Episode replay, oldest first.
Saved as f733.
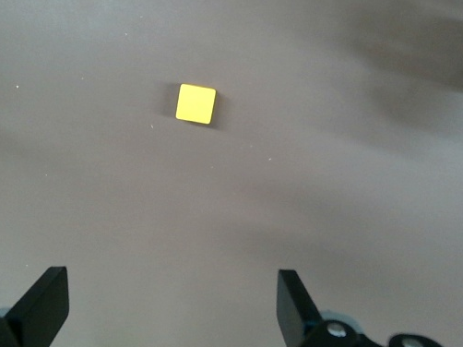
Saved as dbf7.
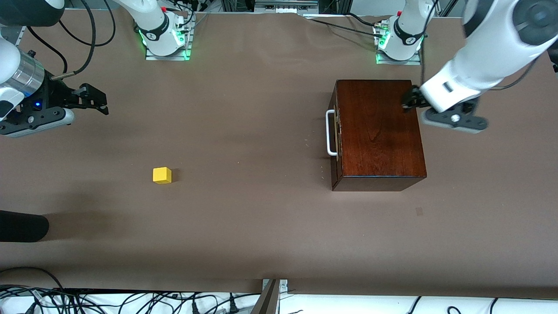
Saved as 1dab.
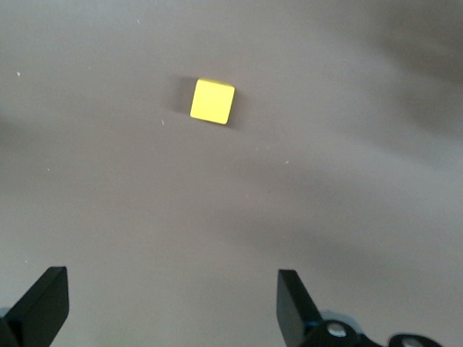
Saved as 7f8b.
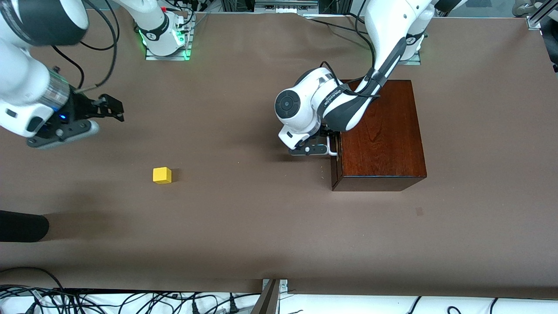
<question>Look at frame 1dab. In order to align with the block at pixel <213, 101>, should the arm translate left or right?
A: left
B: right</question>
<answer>B</answer>
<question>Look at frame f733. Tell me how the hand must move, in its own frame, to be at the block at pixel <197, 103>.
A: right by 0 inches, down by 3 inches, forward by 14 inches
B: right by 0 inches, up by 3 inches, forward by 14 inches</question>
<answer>B</answer>
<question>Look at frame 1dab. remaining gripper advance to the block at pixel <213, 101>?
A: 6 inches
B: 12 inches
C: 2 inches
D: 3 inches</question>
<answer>B</answer>
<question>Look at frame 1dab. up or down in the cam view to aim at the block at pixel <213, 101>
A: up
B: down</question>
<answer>A</answer>
